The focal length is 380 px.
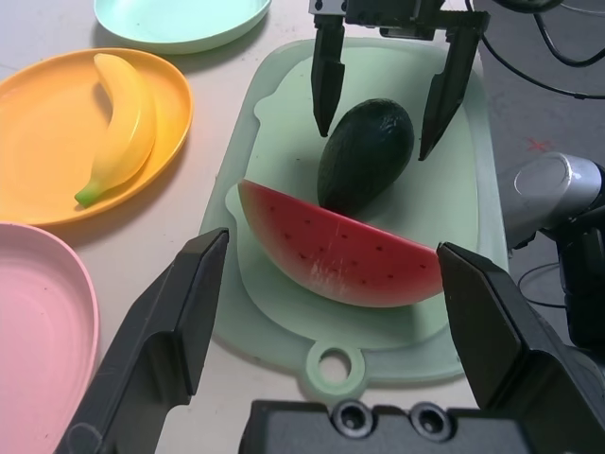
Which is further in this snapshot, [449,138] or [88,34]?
[88,34]

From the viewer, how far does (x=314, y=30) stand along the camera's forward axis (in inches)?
15.70

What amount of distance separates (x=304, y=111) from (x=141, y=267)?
191mm

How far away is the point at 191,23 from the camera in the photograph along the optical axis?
406 mm

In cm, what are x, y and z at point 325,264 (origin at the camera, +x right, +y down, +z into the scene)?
(1.3, 2.0, 21.2)

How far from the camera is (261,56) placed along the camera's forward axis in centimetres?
38.0

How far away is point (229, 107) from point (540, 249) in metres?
1.029

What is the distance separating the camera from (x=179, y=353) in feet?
0.264

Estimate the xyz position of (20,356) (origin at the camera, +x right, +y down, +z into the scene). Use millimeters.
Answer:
(-172, 77, 227)

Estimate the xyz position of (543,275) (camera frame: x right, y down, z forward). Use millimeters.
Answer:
(647, 125, 1004)

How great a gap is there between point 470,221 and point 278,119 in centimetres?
18.0

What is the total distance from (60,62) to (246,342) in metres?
0.331

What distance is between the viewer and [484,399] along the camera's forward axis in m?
0.090

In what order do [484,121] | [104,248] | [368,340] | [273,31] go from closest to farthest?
[368,340]
[104,248]
[484,121]
[273,31]

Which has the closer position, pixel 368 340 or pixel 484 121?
pixel 368 340

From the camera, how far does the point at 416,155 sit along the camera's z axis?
30.1 centimetres

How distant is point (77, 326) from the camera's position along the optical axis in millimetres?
234

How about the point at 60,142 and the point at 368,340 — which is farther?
the point at 60,142

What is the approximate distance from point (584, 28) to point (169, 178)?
1999 millimetres

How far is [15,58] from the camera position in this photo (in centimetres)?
39.3

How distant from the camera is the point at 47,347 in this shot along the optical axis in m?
0.228

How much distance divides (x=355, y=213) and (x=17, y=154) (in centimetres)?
29.2

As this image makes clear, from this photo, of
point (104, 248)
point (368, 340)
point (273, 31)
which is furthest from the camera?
point (273, 31)
